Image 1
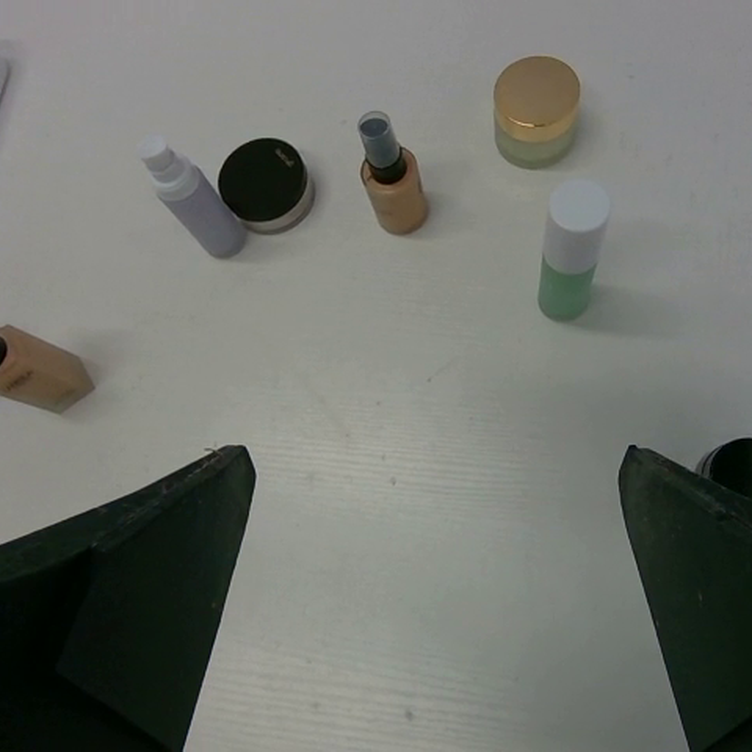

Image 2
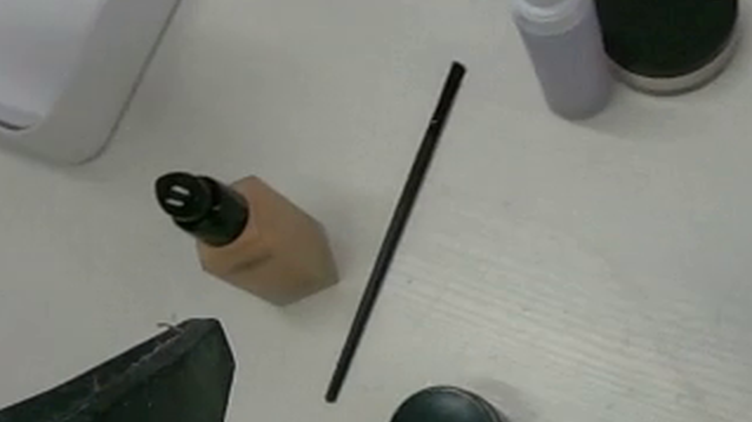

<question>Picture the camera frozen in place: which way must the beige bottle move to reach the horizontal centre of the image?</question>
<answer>right</answer>
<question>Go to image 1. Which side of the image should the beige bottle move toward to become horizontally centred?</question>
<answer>right</answer>
